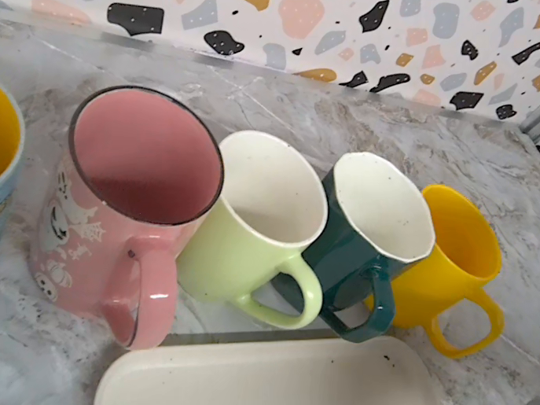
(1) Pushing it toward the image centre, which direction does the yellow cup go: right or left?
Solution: left
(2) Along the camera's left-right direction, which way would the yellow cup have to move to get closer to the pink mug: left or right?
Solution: left
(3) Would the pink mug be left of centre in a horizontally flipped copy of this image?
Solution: no
